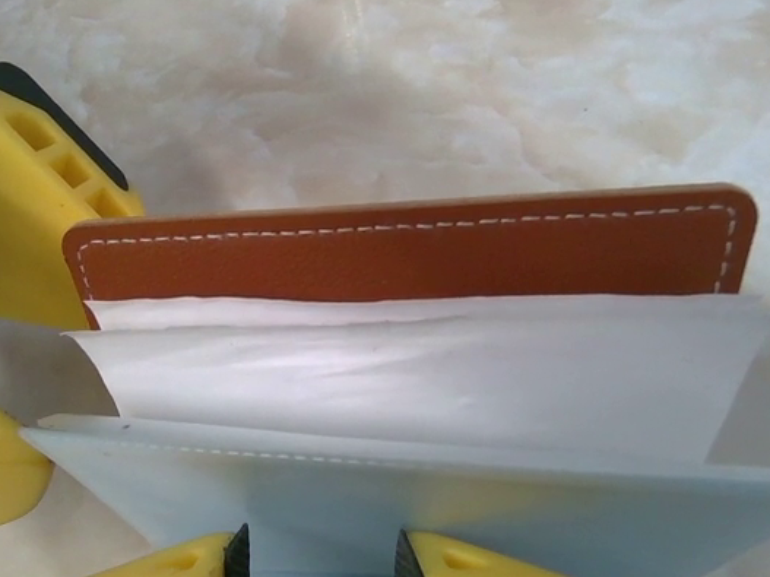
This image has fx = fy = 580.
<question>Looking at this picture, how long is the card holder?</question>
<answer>10.3cm</answer>
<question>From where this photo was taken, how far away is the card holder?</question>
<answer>8.5cm</answer>
